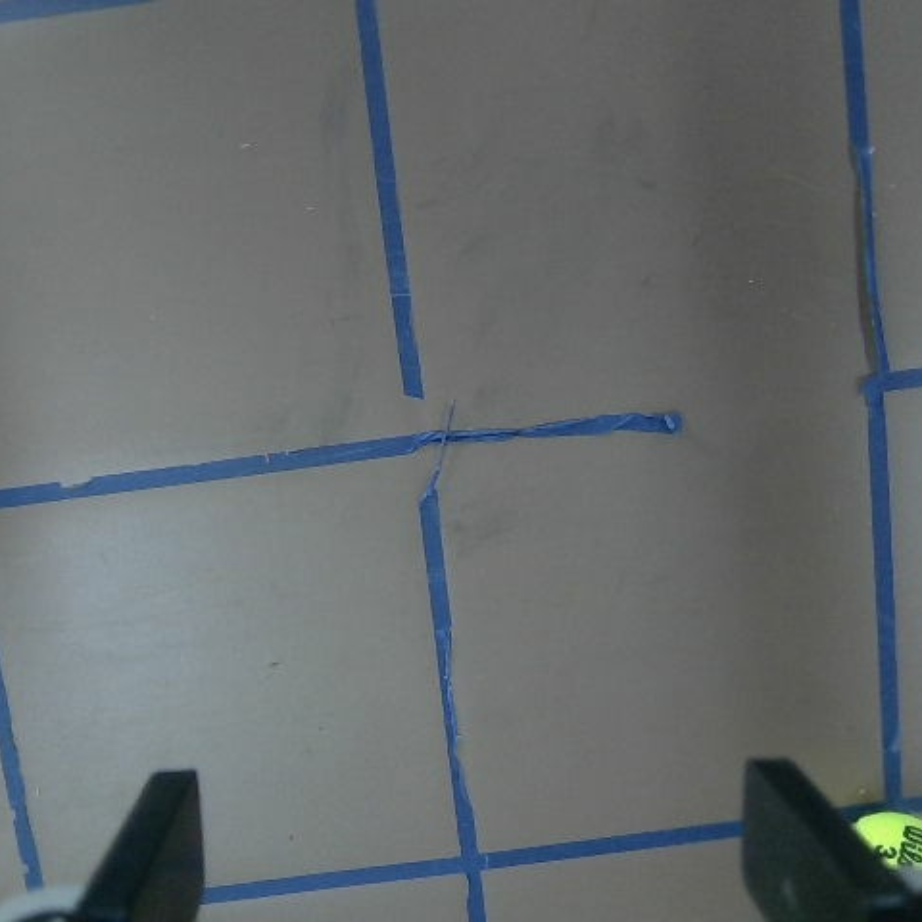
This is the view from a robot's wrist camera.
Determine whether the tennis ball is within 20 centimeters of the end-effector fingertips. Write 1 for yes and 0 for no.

0

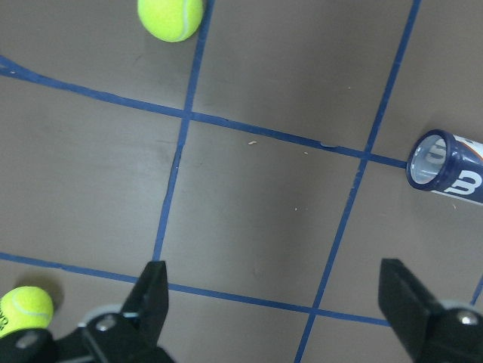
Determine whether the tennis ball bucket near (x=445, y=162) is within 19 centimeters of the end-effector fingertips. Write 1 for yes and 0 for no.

0

